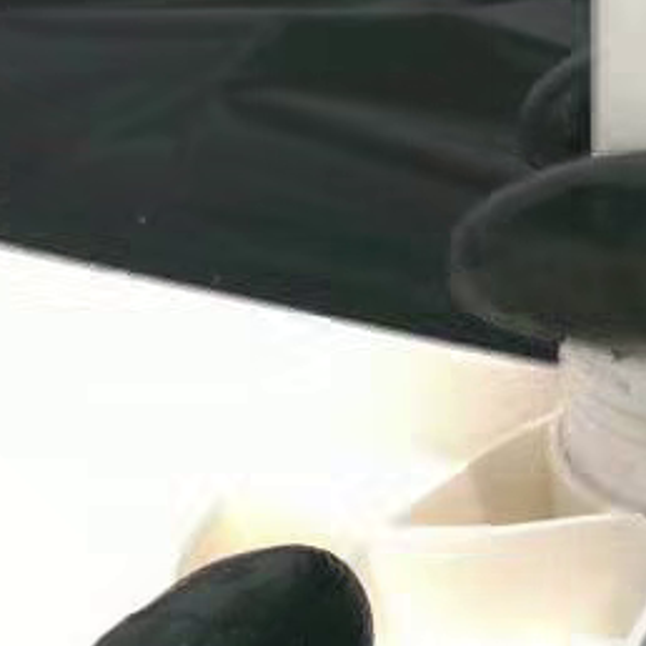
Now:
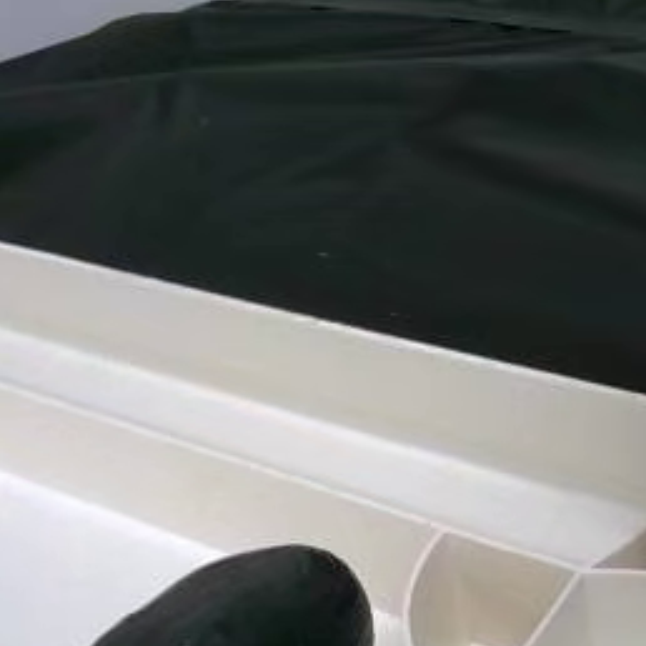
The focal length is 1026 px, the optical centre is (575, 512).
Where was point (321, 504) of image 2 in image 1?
[119, 481]
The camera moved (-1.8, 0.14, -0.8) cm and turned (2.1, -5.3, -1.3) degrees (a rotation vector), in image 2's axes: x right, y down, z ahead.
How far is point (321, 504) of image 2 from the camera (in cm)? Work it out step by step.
Same point in image 1: (119, 481)
Lens distortion: small
With the camera's turn undone = (119, 481) rotated by (-2.1, 5.3, 1.3) degrees = (229, 510)
Parallax in x = 229 − 321 = -92 px
Pixels from centre = 229 − 575 = -346 px
Depth = (focal length × move right − pixels from centre × move ahead) ÷ parallax = (1026 × (-1.8) − (-346) × (-0.8)) ÷ (-92) = (-1846.8 − 276.8) ÷ (-92) = -2123.6 ÷ (-92) = 23.1 cm
